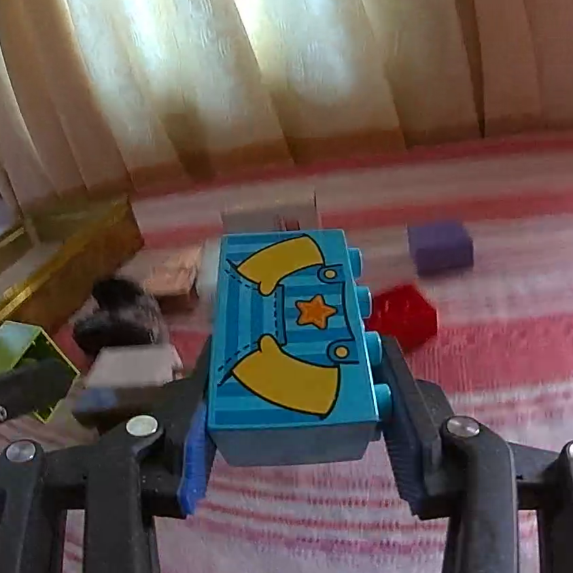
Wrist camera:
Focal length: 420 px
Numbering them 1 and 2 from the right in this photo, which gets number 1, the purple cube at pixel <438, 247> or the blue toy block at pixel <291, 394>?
The purple cube.
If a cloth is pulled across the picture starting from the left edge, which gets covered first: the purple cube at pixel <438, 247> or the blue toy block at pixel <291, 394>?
The blue toy block.
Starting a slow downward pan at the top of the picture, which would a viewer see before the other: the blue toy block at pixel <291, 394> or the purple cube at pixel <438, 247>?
The purple cube.
